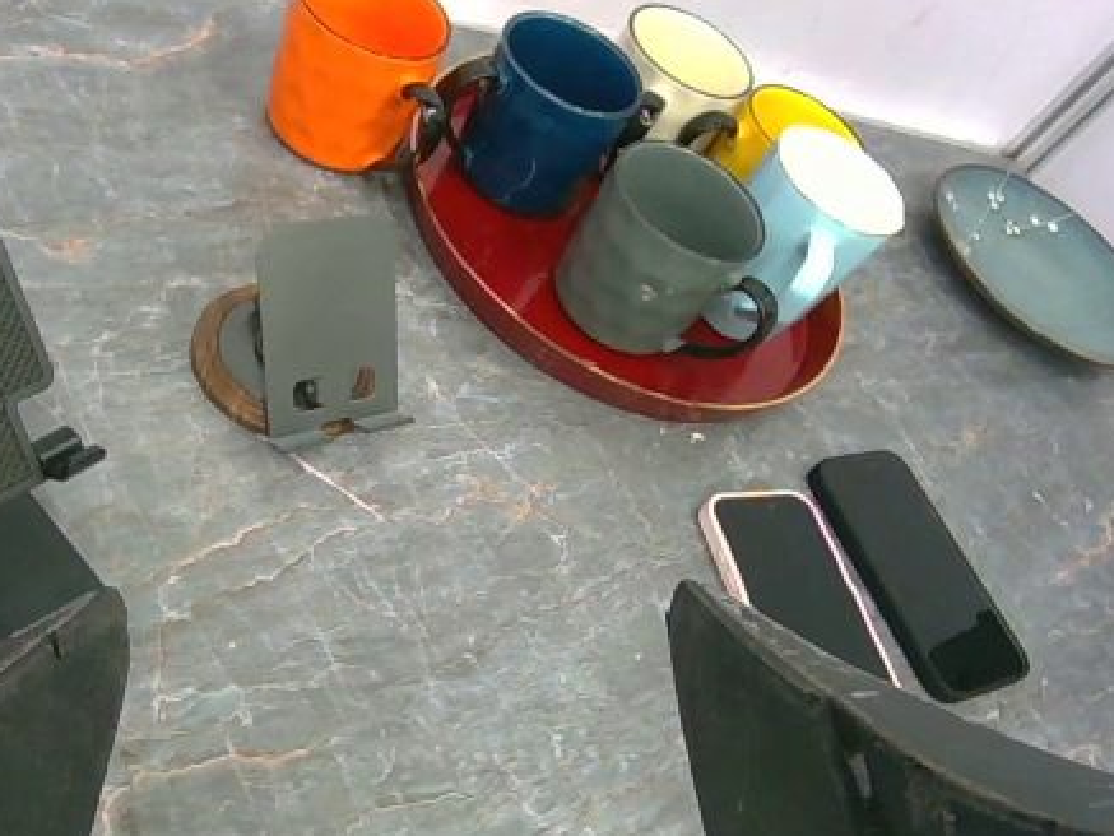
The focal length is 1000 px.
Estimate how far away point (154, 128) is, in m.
0.549
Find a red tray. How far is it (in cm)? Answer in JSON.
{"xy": [493, 256], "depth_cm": 58.4}
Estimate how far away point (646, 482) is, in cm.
53.6
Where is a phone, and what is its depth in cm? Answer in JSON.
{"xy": [959, 643], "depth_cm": 53.8}
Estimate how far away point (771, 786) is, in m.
0.108
